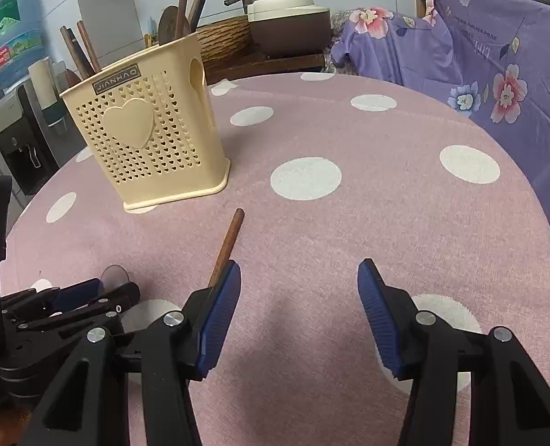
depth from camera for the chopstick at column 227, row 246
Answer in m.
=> It's about 0.218 metres away.
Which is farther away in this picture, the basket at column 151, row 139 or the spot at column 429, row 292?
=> The basket at column 151, row 139 is farther.
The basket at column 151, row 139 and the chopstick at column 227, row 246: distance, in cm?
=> Looks like 12.3 centimetres.
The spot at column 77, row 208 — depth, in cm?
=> Estimated at 32.4 centimetres.
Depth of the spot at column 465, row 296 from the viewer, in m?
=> Maybe 0.144 metres.
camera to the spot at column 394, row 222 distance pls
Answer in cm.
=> 20.4 centimetres or so.
